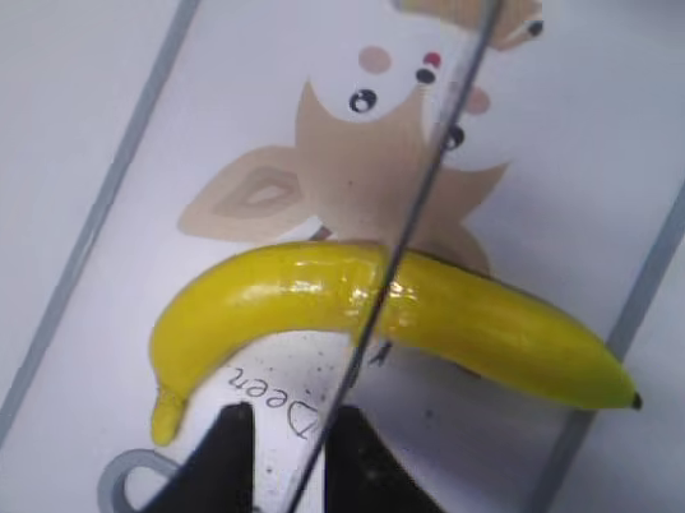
[request] Left of the end effector or right of it, where's the banana at (x=430, y=304)?
[reply] Right, that's it.
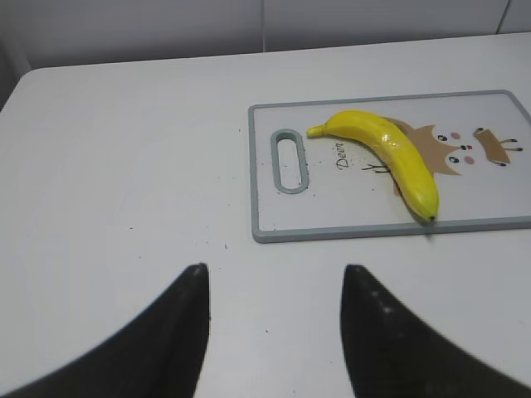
[request] Left of the end effector or right of it, where's the cutting board at (x=348, y=232)?
[reply] Right, that's it.
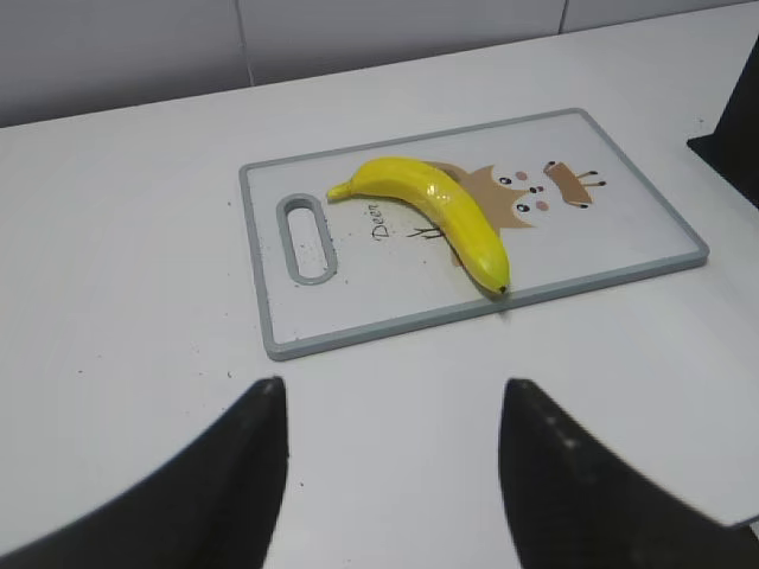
[request] Left of the end effector or right of it, where's the board at (x=557, y=279)?
[reply] Right, that's it.
